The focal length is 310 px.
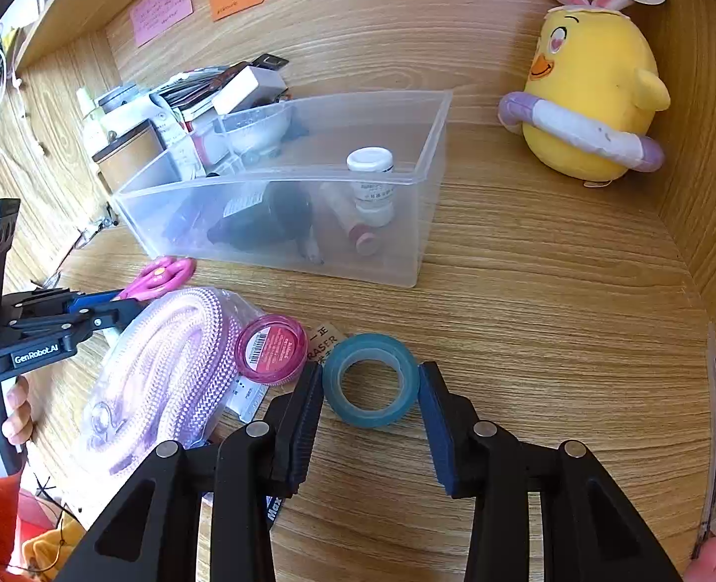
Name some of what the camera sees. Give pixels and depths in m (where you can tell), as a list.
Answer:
- bagged pink rope (160, 374)
- yellow plush chick (593, 100): 0.140 m
- bin (294, 184): 0.138 m
- white-capped bottle (371, 184): 0.125 m
- pink round case (272, 349): 0.135 m
- eraser (324, 344)

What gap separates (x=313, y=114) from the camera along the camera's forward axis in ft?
0.845

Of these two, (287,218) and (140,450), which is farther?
(287,218)

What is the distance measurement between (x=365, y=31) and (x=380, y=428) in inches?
15.66

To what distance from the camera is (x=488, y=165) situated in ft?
0.839

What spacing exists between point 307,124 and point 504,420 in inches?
11.51

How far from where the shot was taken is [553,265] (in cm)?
16.5

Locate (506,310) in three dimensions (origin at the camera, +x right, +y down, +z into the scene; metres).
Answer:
(0.080, 0.010, 0.152)

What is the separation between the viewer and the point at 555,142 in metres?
0.182

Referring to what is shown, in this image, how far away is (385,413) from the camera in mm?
112

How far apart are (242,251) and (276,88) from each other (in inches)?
10.49

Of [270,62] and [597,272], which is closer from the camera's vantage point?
[597,272]

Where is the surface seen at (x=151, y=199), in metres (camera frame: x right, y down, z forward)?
(-0.151, -0.067, 0.180)

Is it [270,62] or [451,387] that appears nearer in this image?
[451,387]

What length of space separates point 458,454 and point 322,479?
2.79 inches

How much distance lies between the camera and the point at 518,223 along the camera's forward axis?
0.643 feet

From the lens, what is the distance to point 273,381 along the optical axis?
12.5cm

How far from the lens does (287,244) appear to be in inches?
7.05
